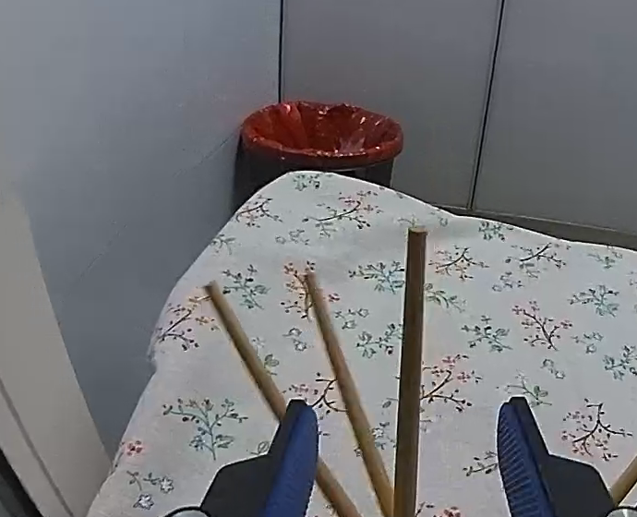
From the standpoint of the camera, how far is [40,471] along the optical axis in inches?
10.69

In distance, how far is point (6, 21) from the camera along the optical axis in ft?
1.171

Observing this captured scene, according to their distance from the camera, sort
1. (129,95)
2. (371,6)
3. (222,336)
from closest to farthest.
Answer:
(222,336) → (129,95) → (371,6)

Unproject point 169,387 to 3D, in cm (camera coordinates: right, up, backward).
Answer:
(-9.9, -8.2, -35.7)

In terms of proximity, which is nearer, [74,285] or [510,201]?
[74,285]

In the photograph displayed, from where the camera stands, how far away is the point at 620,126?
37.08 inches

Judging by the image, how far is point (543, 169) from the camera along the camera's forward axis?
1029 mm

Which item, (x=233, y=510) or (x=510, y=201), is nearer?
(x=233, y=510)

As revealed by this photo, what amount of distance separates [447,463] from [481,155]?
0.812 metres

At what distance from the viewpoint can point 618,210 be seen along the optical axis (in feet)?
3.393

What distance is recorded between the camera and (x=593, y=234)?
1.070 metres

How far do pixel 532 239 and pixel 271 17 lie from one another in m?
0.642

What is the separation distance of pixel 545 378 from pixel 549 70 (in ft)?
2.371

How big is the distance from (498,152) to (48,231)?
32.69 inches

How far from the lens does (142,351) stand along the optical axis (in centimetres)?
67.3

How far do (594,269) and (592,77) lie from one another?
567 millimetres

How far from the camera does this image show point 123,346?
621 millimetres

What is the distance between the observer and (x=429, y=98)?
3.308 feet

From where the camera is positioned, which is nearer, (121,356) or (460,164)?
(121,356)

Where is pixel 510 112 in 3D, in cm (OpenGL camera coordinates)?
(34.7, 27.4, -98.6)

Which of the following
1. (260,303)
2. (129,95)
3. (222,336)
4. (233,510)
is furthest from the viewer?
(129,95)

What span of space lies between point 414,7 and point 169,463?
86.4 cm

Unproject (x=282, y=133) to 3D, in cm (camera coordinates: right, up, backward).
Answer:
(-6.5, 21.0, -94.7)
